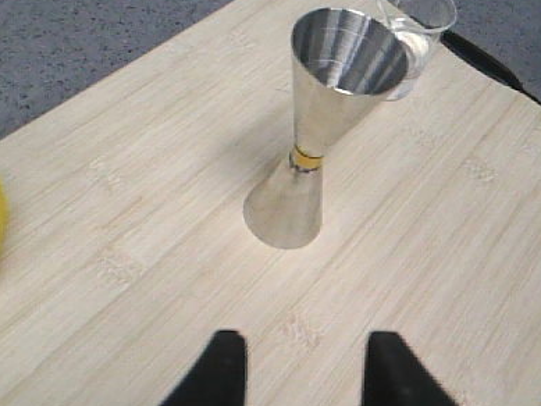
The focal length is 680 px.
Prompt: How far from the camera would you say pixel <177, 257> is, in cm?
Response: Approx. 32.1cm.

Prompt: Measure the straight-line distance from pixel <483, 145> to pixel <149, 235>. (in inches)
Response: Approx. 8.5in.

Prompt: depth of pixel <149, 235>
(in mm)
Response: Approx. 322mm.

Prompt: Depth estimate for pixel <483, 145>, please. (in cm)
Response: Approx. 41.5cm.

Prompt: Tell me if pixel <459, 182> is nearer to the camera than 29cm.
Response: No.

